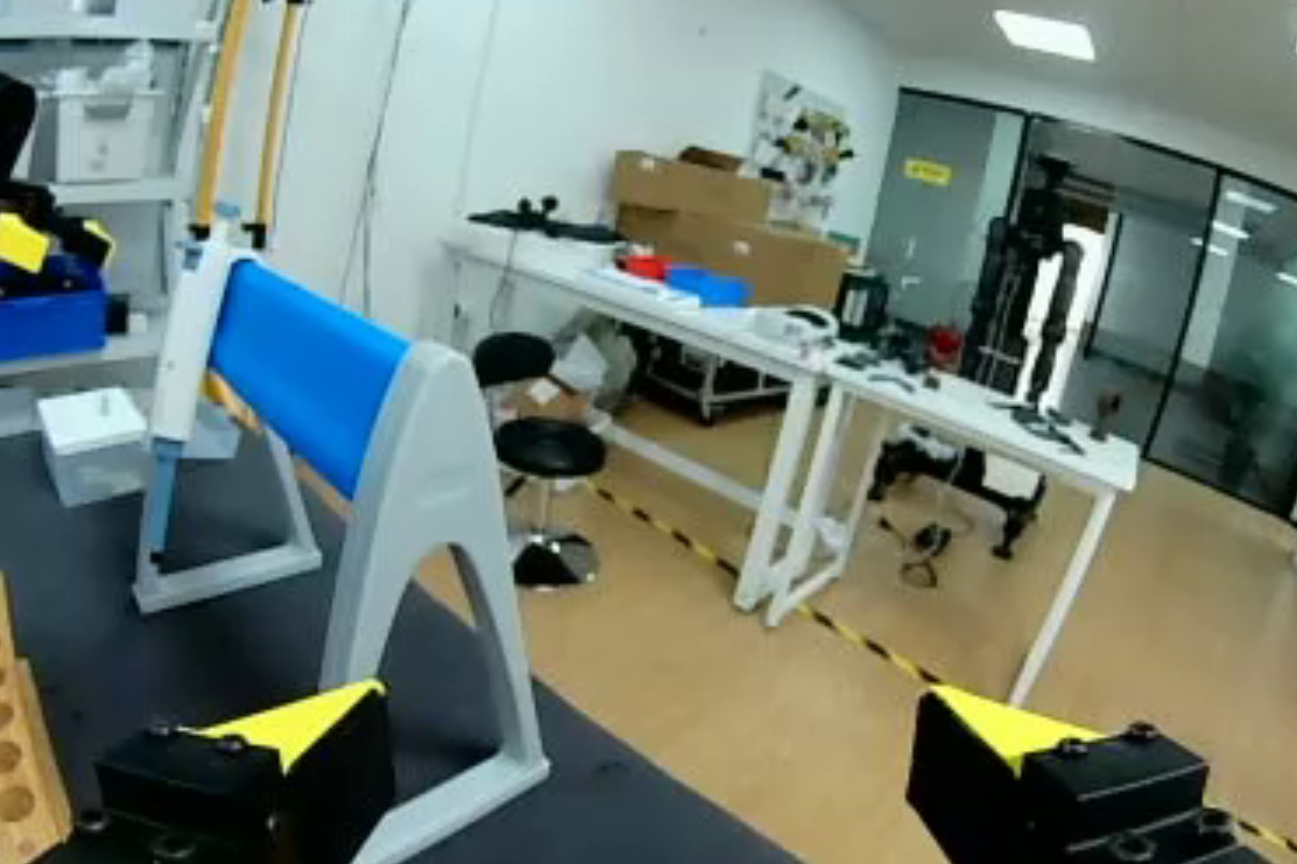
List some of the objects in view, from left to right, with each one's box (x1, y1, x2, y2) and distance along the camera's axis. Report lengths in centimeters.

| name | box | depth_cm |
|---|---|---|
| white storage bin | [38, 388, 150, 507] | 54.3 |
| white storage bin | [52, 91, 164, 185] | 128.0 |
| white table | [444, 227, 836, 612] | 226.9 |
| black stool | [472, 332, 608, 588] | 194.4 |
| cardboard box | [612, 150, 780, 224] | 327.6 |
| cardboard box | [619, 206, 850, 308] | 334.5 |
| blue storage bin | [664, 266, 752, 308] | 219.5 |
| white table | [766, 364, 1140, 707] | 161.2 |

